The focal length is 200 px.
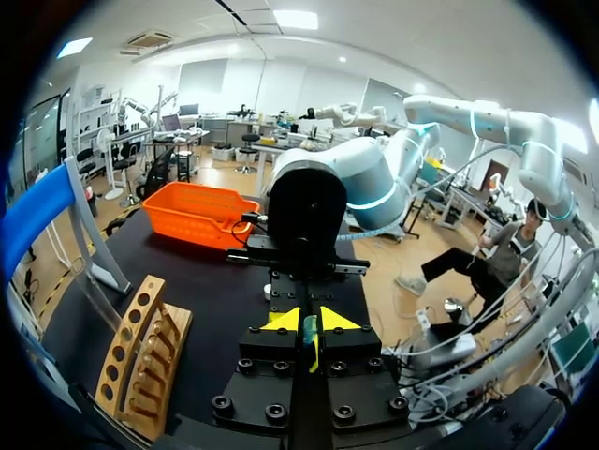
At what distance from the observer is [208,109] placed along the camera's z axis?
13.621ft

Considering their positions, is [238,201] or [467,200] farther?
[467,200]

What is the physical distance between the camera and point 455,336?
0.680 metres

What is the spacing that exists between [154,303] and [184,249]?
217mm

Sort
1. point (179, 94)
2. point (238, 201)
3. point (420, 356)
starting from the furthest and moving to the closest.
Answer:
point (179, 94)
point (420, 356)
point (238, 201)

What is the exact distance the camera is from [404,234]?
7.184 ft

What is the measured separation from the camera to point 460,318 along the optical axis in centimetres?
131.9

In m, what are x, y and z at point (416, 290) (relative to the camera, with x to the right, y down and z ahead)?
(0.925, 0.480, 1.502)

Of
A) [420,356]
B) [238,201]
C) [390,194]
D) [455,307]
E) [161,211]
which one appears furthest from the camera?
[455,307]

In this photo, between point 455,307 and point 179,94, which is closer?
point 455,307

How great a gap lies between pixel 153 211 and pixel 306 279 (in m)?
0.418

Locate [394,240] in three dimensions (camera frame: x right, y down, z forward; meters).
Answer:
(1.014, 0.068, 2.219)

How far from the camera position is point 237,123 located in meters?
3.285

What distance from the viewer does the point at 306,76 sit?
372.7cm

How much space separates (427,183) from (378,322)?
1.724 metres

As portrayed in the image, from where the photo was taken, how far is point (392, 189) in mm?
323

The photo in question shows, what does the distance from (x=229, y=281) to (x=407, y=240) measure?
2392mm

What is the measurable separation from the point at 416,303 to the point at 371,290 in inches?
17.58

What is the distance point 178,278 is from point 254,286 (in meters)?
0.161

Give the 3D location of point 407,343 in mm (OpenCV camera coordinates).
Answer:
(568, 628, 923)

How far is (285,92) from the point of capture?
398.2 cm

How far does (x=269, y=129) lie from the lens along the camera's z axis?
3535 mm

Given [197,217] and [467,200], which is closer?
[197,217]
